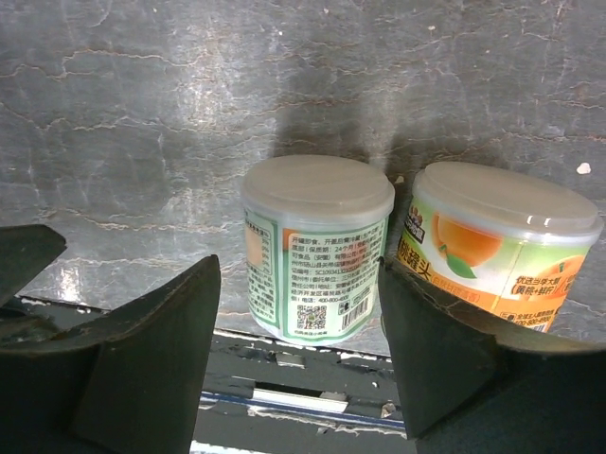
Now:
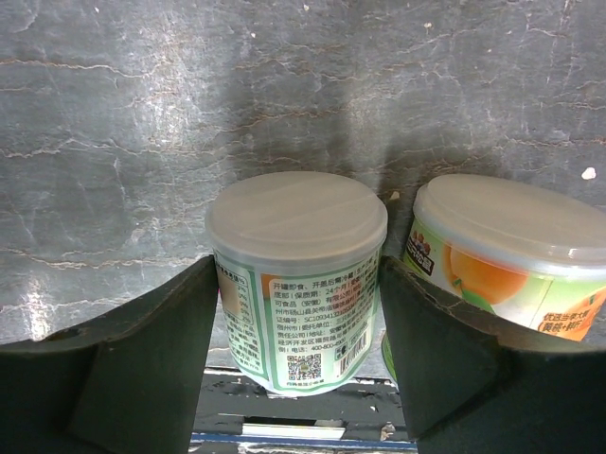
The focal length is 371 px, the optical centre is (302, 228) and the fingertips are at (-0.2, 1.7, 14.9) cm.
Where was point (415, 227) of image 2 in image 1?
[412, 203]
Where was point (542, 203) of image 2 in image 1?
[527, 186]
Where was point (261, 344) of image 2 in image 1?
[277, 294]
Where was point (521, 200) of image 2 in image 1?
[508, 183]
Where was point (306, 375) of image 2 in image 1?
[312, 324]
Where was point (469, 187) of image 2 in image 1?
[463, 170]
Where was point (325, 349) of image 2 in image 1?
[330, 302]
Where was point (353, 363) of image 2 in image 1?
[354, 323]
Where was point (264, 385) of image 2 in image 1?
[275, 335]
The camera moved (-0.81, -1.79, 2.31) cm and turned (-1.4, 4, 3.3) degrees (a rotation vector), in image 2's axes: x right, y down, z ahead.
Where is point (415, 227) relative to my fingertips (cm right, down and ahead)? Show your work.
Same point in image 1: (412, 203)
Lens distortion: small
With the camera's turn undone = (412, 203) rotated by (1.4, -4, -3.3) degrees = (383, 189)
Disparity in y = 189 - 227 = -38 px
Pixels from centre = 189 - 228 = -39 px
Depth = (focal length × move down - pixels from centre × move ahead) / disparity = (371 × (-1.79) - (-39) × 2.31) / (-38) = (-664.09 - (-90.09)) / (-38) = -574 / (-38) = 15.1 cm
Right of the camera = (x - centre x) × depth / focal length = (415 - 302) × 15.1 / 371 = 4.6 cm
Down from the camera = (y - centre y) × depth / focal length = (227 - 228) × 15.1 / 371 = 0.0 cm
Offset = (right, down, depth) - fingertips = (4.6, 0.0, 15.1) - (-0.2, 1.7, 14.9) = (4.8, -1.7, 0.2) cm
Between the fingers? maybe
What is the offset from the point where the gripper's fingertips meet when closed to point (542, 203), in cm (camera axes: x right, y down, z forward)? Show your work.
Same point in image 1: (527, 186)
Lens distortion: small
With the camera's turn undone = (527, 186) rotated by (1.4, -4, -3.3) degrees = (491, 167)
Disparity in x = 491 - 542 = -51 px
Pixels from centre = 491 - 302 = 189 px
Depth = (focal length × move right - pixels from centre × move ahead) / disparity = (371 × (-0.81) - 189 × 2.31) / (-51) = (-300.51 - 436.59) / (-51) = -737.1 / (-51) = 14.5 cm
Right of the camera = (x - centre x) × depth / focal length = (542 - 302) × 14.5 / 371 = 9.4 cm
Down from the camera = (y - centre y) × depth / focal length = (203 - 228) × 14.5 / 371 = -1.0 cm
Offset = (right, down, depth) - fingertips = (9.4, -1.0, 14.5) - (-0.2, 1.7, 14.9) = (9.6, -2.7, -0.4) cm
Between the fingers? no
